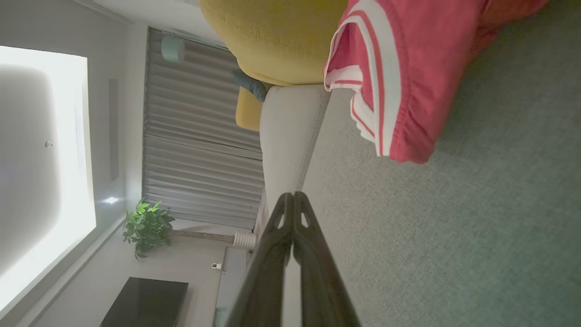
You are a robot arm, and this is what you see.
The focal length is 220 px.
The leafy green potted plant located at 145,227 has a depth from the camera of 319 cm.
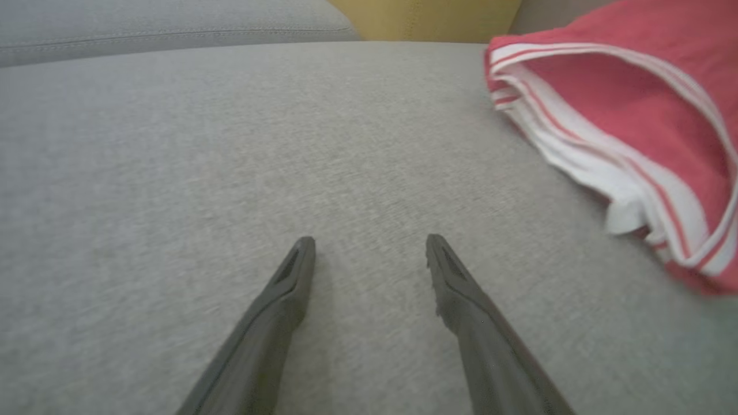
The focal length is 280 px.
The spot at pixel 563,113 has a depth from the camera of 18 cm.
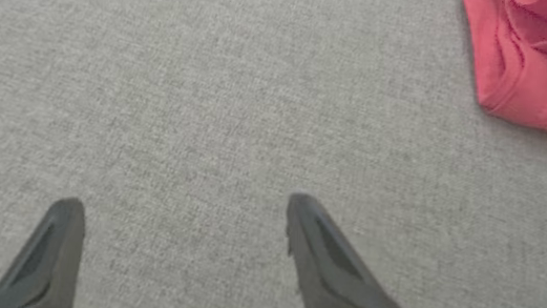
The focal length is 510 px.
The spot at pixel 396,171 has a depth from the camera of 18 cm.
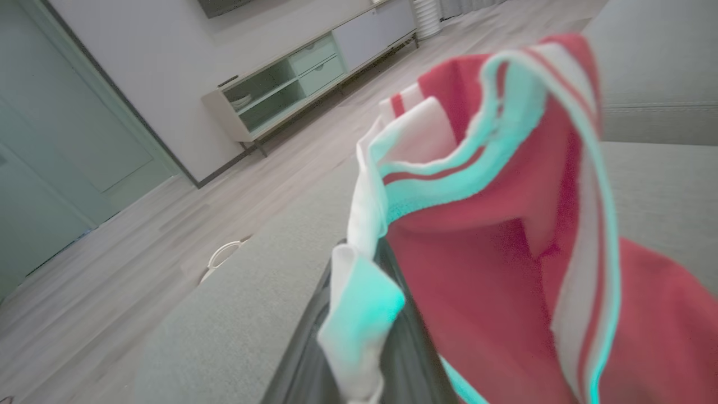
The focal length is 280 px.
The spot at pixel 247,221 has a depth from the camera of 133 cm.
